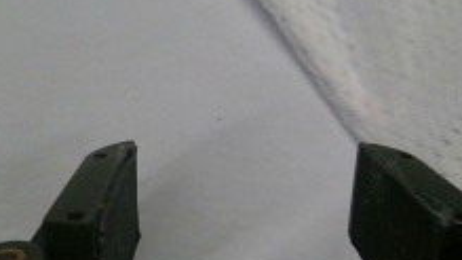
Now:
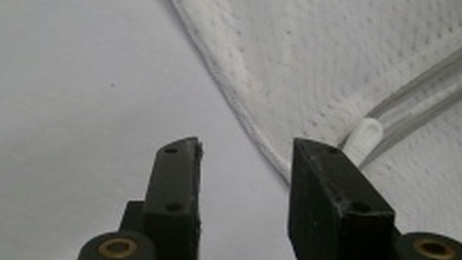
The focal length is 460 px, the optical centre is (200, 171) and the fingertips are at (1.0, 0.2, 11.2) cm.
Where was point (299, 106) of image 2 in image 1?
[428, 124]
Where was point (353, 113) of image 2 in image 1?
out of view
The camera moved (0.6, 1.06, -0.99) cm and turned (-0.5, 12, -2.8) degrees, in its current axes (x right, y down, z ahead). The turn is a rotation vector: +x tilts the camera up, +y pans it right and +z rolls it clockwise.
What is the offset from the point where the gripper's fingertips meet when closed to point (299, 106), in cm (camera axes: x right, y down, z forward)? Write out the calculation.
Same point in image 1: (428, 124)
Lens distortion: small
Corrected for the turn = (428, 124) rotated by (0.5, -12, 2.8) degrees = (320, 132)
Disparity in y = 132 - 106 = 26 px
Pixels from centre = 132 - 171 = -39 px
Depth = (focal length * move down - pixels from centre * move ahead) / disparity = (460 * 1.06 - (-39) * (-0.99)) / 26 = (487.6 - 38.61) / 26 = 448.99 / 26 = 17.3 cm
Right of the camera = (x - centre x) * depth / focal length = (299 - 200) * 17.3 / 460 = 3.7 cm
Down from the camera = (y - centre y) * depth / focal length = (106 - 171) * 17.3 / 460 = -2.4 cm
Offset = (right, down, depth) - fingertips = (3.7, -2.4, 17.3) - (1.0, 0.2, 11.2) = (2.7, -2.6, 6.1) cm
Between the fingers? no
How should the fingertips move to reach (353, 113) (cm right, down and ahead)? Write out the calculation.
Same point in image 1: out of view, so can't triangulate
Depth ≈ 19.3 cm
Right of the camera = (x - centre x) * depth / focal length = (353 - 200) * 19.3 / 460 = 6.4 cm
Down from the camera = (y - centre y) * depth / focal length = (113 - 171) * 19.3 / 460 = -2.4 cm
Offset = (right, down, depth) - fingertips = (6.4, -2.4, 19.3) - (1.0, 0.2, 11.2) = (5.4, -2.6, 8.1) cm
Between the fingers? no
